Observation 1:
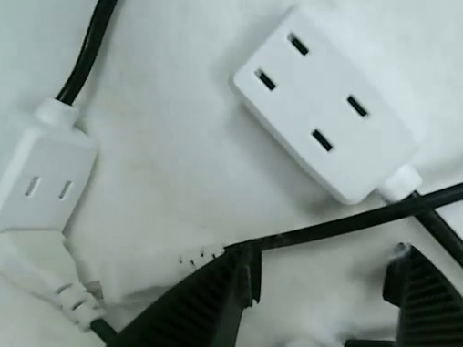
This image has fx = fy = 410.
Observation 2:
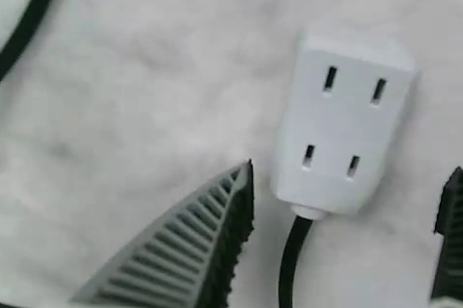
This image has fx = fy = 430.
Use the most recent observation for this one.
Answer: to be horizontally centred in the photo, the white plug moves left.
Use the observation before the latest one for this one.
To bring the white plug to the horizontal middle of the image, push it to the left.
